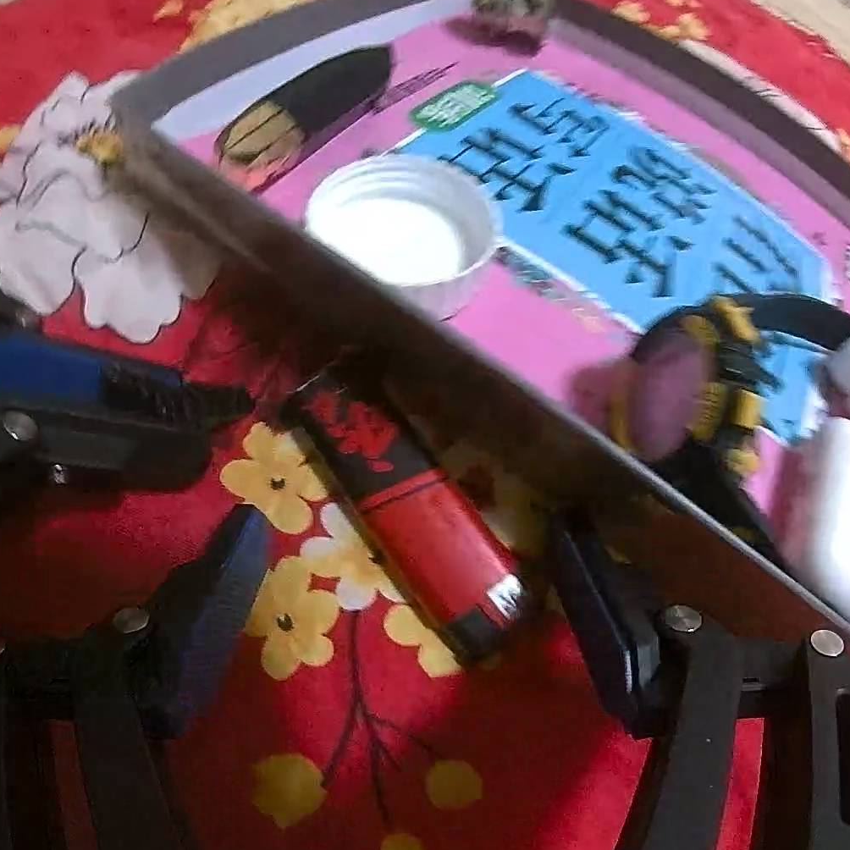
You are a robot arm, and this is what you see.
What's the grasp width for the red-and-black lighter in centimeters? Tell me briefly.
The red-and-black lighter measures 2.2 cm across.
What depth would a depth sensor at the camera report for the red-and-black lighter in centimeters? Tell me briefly.
The red-and-black lighter lies at roughly 10.8 cm from the camera.
